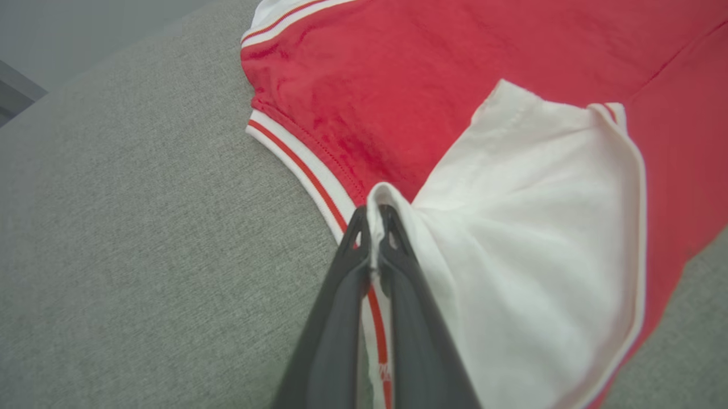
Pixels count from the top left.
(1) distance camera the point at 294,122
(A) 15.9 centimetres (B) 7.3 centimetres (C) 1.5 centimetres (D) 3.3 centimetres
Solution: (A)
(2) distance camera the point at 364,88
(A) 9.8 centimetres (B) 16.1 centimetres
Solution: (B)
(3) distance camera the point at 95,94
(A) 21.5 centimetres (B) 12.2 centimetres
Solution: (A)
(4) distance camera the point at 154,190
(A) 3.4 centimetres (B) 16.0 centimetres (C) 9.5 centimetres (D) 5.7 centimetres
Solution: (B)
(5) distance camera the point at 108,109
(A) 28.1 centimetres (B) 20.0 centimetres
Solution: (B)
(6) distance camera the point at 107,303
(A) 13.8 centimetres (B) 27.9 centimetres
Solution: (A)
